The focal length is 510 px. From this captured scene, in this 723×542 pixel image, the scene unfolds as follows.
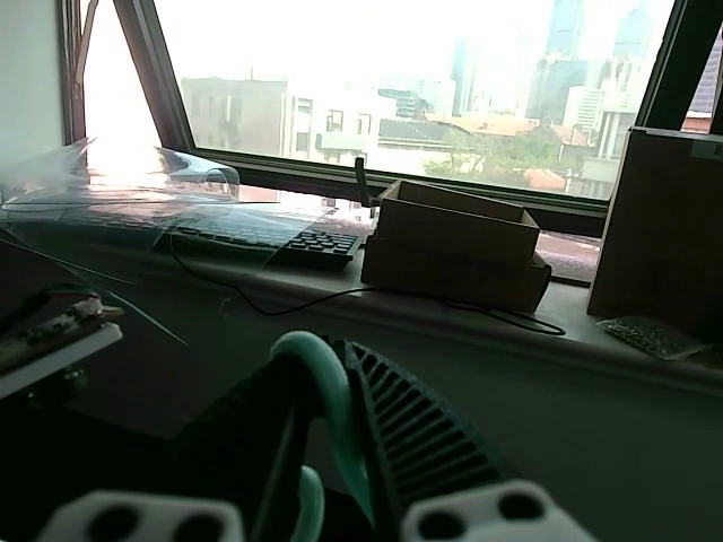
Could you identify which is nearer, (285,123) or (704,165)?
(704,165)

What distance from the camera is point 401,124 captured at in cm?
101.5

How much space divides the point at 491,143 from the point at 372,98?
25.3 centimetres

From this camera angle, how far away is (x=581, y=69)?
0.884m

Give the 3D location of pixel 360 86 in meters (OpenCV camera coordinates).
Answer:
(-0.031, -0.368, 1.014)

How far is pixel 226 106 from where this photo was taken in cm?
111.8

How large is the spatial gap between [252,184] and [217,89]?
221 mm

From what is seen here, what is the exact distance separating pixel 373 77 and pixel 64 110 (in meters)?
0.644

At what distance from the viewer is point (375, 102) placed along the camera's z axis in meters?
1.016

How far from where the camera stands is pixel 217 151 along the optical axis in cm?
114.6

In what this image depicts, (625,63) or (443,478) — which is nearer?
(443,478)

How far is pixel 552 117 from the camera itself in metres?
0.928

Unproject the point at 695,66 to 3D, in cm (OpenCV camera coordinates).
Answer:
(47.1, -30.4, 75.1)

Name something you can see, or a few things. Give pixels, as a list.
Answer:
- keyboard (253,239)

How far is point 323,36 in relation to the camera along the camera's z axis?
1.003m

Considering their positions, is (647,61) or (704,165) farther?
(647,61)

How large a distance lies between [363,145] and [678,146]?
639 millimetres

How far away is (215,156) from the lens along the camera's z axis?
114.8cm
